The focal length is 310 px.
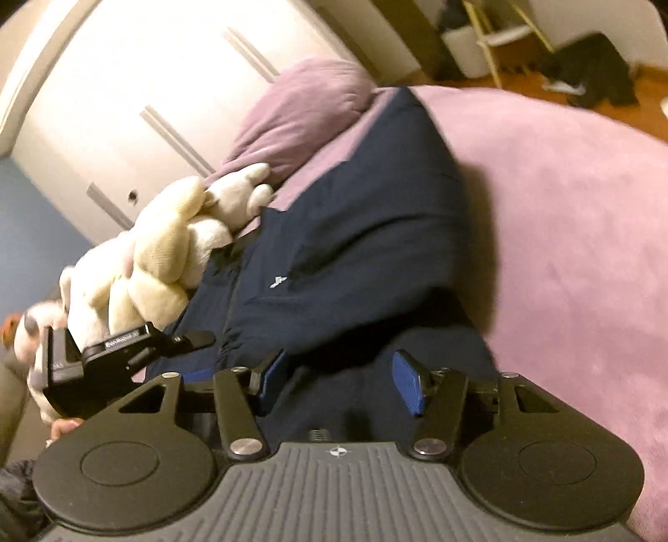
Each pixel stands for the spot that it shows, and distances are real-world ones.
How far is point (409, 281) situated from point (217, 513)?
0.481 feet

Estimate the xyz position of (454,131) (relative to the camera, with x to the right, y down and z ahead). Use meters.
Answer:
(0.154, -0.203, 0.359)

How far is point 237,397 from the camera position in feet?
0.252

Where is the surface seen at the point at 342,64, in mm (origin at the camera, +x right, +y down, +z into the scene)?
(9, -593, 693)

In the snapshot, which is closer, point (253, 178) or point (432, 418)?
point (432, 418)

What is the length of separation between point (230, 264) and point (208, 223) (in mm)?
186

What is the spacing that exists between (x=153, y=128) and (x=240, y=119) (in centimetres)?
65.5

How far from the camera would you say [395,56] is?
2.895 m

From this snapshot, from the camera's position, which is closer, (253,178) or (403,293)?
(403,293)

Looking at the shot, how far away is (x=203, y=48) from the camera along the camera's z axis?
148.6 cm

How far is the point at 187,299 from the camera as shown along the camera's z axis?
65.6 centimetres

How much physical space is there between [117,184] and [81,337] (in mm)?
1654

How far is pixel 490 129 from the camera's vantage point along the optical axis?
30.6 cm

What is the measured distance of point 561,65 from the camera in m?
0.931

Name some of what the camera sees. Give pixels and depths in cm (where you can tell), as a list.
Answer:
- chair (505, 33)
- cream plush toy (166, 259): 58.2 cm
- pink pillow (301, 112): 69.4 cm
- pink bed cover (563, 217): 17.1 cm

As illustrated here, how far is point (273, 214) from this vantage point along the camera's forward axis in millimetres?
517

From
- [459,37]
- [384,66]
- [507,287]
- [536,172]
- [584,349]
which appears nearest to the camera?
[584,349]

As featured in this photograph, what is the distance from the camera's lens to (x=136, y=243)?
620mm
